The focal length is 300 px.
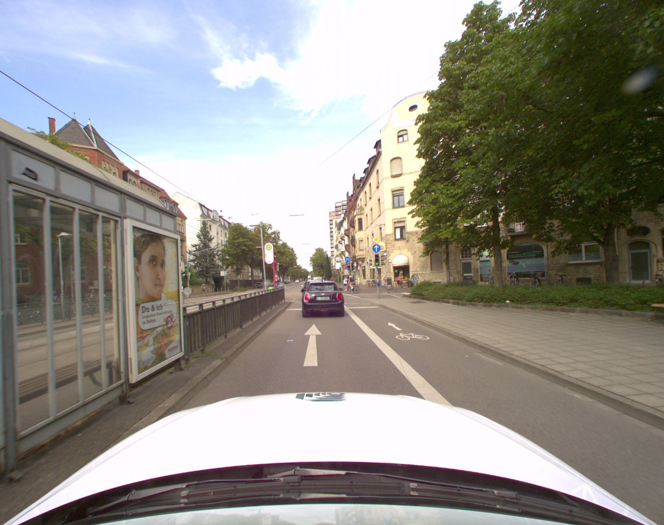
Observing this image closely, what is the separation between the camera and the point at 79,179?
278 centimetres

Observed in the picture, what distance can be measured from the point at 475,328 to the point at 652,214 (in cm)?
2231

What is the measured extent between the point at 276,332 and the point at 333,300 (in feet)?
11.6

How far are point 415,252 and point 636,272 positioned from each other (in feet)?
53.1

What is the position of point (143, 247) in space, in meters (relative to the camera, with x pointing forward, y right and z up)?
(3.63, -2.34, 0.18)

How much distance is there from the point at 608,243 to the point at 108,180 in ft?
85.9

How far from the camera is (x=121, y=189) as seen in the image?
132 inches

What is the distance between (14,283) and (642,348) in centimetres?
821

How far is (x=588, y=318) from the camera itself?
805 centimetres

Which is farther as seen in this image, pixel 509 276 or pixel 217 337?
pixel 509 276

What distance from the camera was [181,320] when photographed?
181 inches

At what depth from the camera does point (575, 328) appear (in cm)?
711

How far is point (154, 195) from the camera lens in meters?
4.44

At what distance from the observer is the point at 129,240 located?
341 cm

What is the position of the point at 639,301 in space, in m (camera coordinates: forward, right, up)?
(8.22, 7.97, -1.02)

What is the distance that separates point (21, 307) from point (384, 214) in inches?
1344

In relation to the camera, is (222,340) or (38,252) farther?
(222,340)

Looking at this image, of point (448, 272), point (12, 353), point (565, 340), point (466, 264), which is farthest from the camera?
point (466, 264)

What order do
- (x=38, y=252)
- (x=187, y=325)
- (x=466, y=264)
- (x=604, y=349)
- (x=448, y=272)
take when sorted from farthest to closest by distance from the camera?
(x=466, y=264) > (x=448, y=272) > (x=604, y=349) > (x=187, y=325) > (x=38, y=252)

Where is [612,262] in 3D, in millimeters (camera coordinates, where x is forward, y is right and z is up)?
(20042, 17671, -100)

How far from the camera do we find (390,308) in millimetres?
13999

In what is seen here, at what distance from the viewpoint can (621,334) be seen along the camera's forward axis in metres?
6.23

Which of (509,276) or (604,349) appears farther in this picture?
(509,276)
